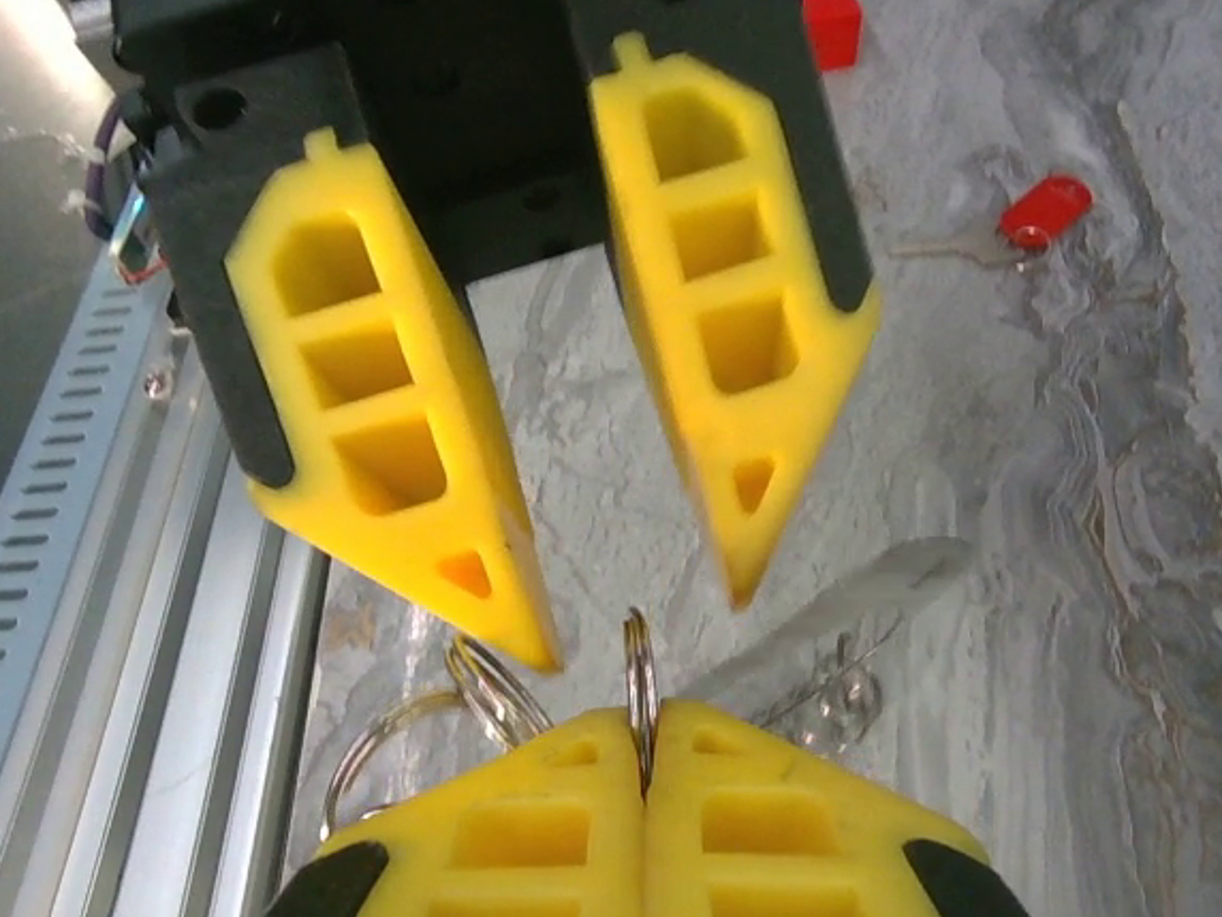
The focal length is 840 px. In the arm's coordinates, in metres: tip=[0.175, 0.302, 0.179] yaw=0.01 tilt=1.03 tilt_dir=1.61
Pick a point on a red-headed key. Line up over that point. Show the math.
Red-headed key: at (1043, 210)
Where the gripper would land: (674, 889)
Gap right in the image ~ 0.160 m
Gap up in the image ~ 0.239 m
Image right, in the arm's axes = (cos(yaw), sin(yaw)) = (cos(0.01), sin(0.01)) = (1.000, 0.010)
Image up, in the arm's axes = (-sin(yaw), cos(yaw)) = (-0.010, 1.000)
Move = gap right * image right + gap up * image up = 0.160 * (1.000, 0.010) + 0.239 * (-0.010, 1.000) = (0.158, 0.241) m
Target = tip + move = (0.175, 0.302) + (0.158, 0.241) = (0.333, 0.543) m
Distance to move = sqrt(0.158**2 + 0.241**2) = 0.288 m
Lined up to begin with (within 0.02 m)? 0.288 >= 0.02, so no
